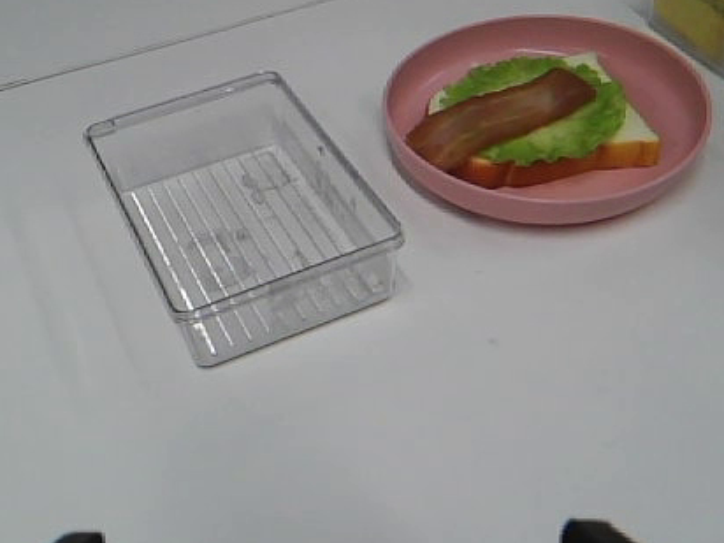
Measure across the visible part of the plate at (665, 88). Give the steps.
Actual span ≈ 20.4 cm
Edges: (385, 120), (710, 120)
Apparent span = 710 − 385 = 325 px
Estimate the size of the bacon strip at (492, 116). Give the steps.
Actual span ≈ 11.8 cm
Edges: (417, 152), (578, 77)
Apparent span = √((578 − 417)² + (152 − 77)²) = 178 px
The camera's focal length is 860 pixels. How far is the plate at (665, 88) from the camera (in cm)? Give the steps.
Depth = focal length × actual span ÷ apparent span = 860 × 20.4 ÷ 325 = 54.0 cm
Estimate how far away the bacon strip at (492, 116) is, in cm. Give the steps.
Depth = focal length × actual span ÷ apparent span = 860 × 11.8 ÷ 178 = 57.0 cm
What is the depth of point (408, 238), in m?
0.536
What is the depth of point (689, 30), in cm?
63.9
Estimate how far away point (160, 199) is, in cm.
57.4
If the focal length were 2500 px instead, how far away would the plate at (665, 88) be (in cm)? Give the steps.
Depth = focal length × actual span ÷ apparent span = 2500 × 20.4 ÷ 325 = 156.9 cm
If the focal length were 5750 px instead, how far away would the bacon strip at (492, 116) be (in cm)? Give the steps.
Depth = focal length × actual span ÷ apparent span = 5750 × 11.8 ÷ 178 = 381.2 cm
